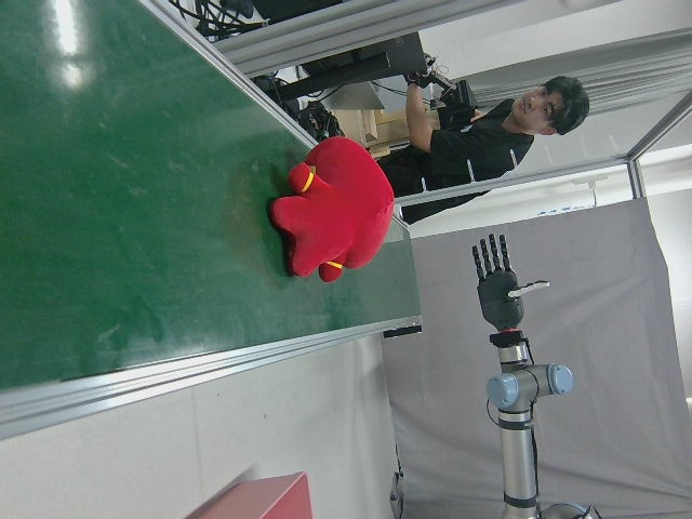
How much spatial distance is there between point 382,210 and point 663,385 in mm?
1428

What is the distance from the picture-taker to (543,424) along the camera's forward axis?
5.438ft

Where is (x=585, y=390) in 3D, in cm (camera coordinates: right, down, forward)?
(77.4, 42.6, 162.1)

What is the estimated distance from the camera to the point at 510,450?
3.984 feet

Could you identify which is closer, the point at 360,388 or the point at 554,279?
the point at 360,388

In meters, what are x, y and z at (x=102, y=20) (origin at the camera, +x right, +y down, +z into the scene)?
(-0.150, -0.147, 0.303)

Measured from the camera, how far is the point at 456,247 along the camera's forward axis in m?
1.791

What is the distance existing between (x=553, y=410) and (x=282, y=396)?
1.088 metres

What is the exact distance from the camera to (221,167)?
42.6 cm

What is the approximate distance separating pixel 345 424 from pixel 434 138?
114.1cm

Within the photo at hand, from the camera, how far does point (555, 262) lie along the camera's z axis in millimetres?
1672

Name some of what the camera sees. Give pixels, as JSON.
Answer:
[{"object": "person", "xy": [476, 130]}]

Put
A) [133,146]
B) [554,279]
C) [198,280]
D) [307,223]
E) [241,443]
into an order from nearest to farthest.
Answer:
[133,146]
[198,280]
[307,223]
[241,443]
[554,279]

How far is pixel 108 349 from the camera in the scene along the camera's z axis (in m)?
0.268

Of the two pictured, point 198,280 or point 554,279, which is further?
point 554,279

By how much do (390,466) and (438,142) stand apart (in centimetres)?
119.4

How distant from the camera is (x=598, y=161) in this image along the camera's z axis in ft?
5.377

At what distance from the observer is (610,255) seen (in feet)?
5.321
